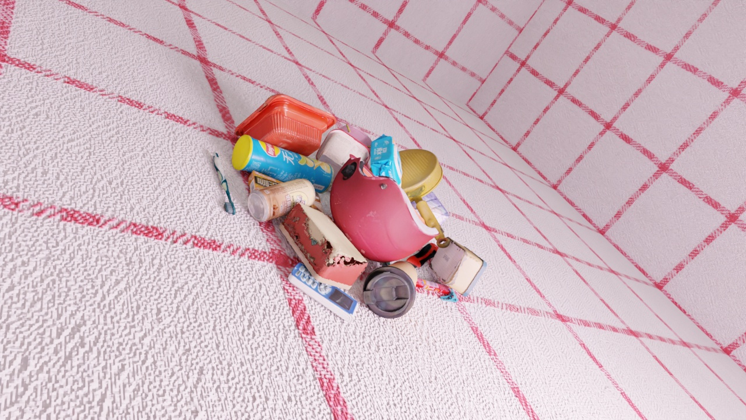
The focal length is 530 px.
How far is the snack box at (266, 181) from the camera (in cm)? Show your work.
Edge pixels: (247, 180), (321, 199)
Actual size across the view ≈ 14.9 cm
Size in the image = √((321 - 247)² + (199 - 180)²) = 76 px
Distance from the camera = focal length × actual size / size in the image = 530 × 14.9 / 76 = 103.9 cm
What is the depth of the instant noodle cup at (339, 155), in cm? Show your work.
Edge pixels: (318, 160), (366, 134)
Actual size across the view ≈ 13.0 cm
Size in the image = √((366 - 318)² + (160 - 134)²) = 55 px
Distance from the camera = focal length × actual size / size in the image = 530 × 13.0 / 55 = 125.3 cm
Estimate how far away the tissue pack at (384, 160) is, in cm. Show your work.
Edge pixels: (390, 136), (397, 184)
Actual size across the view ≈ 11.7 cm
Size in the image = √((397 - 390)² + (184 - 136)²) = 49 px
Distance from the camera = focal length × actual size / size in the image = 530 × 11.7 / 49 = 126.6 cm
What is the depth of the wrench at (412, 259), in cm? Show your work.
Edge pixels: (382, 266), (435, 244)
Actual size across the view ≈ 12.8 cm
Size in the image = √((435 - 382)² + (266 - 244)²) = 57 px
Distance from the camera = focal length × actual size / size in the image = 530 × 12.8 / 57 = 119.0 cm
